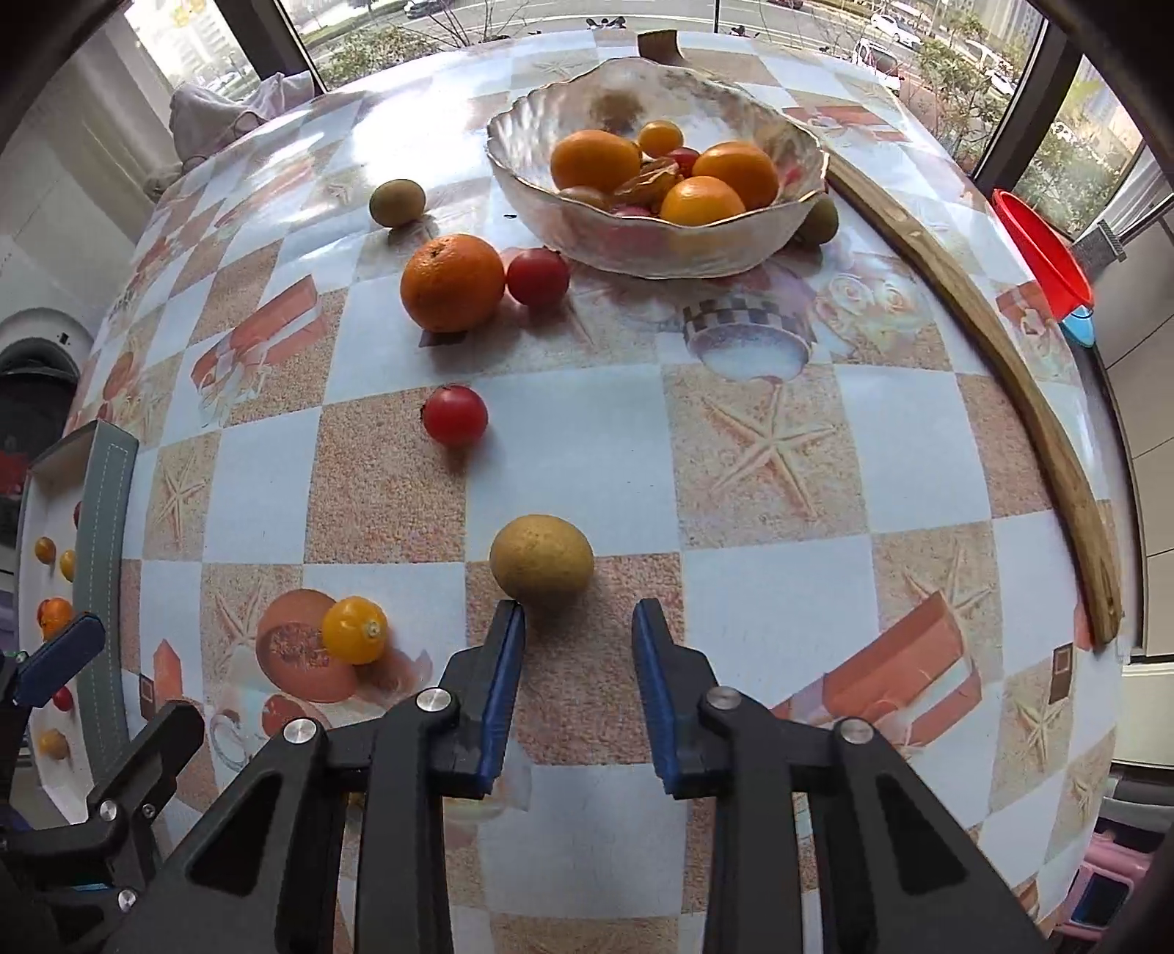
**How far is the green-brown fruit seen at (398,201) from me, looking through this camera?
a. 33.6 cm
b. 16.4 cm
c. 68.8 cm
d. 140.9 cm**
b. 16.4 cm

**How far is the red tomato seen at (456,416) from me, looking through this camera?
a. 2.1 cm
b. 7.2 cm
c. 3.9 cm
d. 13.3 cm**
d. 13.3 cm

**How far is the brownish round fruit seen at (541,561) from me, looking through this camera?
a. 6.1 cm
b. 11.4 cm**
b. 11.4 cm

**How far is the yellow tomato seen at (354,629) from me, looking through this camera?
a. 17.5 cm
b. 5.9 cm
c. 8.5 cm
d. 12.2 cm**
d. 12.2 cm

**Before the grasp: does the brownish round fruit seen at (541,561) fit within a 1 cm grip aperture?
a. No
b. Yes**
a. No

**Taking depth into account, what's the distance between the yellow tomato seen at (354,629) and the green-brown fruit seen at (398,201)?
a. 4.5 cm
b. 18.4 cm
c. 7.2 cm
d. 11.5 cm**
b. 18.4 cm

